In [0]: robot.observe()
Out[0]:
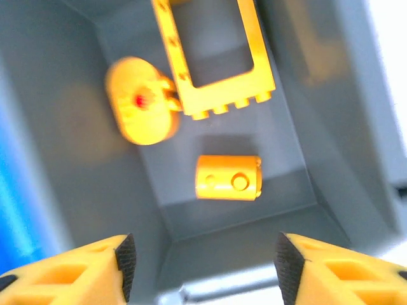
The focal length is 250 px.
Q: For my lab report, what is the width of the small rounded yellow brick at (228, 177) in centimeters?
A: Roughly 3.3 cm
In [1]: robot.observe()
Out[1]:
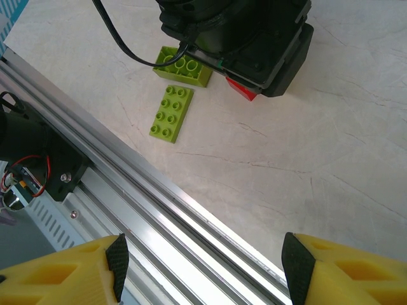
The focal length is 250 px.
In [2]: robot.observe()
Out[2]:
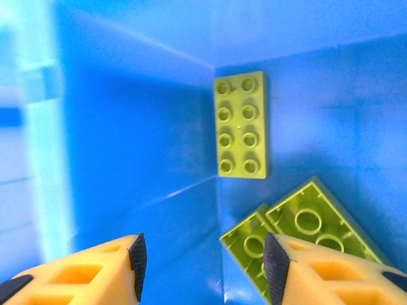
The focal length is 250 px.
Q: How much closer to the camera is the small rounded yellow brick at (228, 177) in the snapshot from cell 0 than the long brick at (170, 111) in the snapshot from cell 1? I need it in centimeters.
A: 10.2 cm
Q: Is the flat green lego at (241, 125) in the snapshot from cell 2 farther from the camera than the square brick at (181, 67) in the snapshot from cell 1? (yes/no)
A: No
